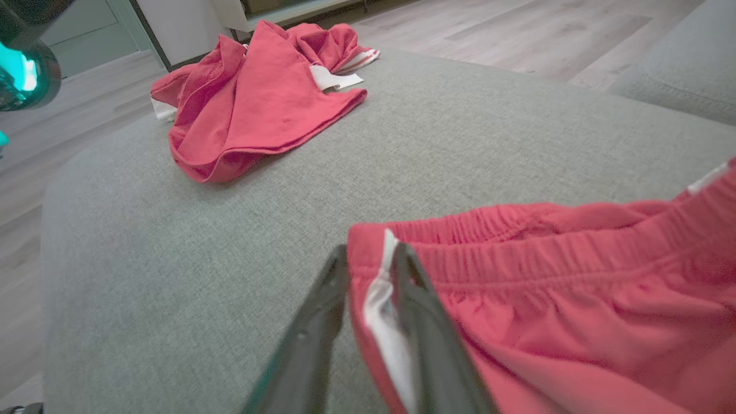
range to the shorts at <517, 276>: 11.5 centimeters
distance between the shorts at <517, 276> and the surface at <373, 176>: 11.2 centimeters
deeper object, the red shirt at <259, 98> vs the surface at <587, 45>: the surface at <587, 45>
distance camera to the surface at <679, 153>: 17.6 centimeters
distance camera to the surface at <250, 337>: 14.3 centimeters
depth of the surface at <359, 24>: 187.0 centimeters
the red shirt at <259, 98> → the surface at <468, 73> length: 21.4 centimeters
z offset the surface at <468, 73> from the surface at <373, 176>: 10.3 centimeters
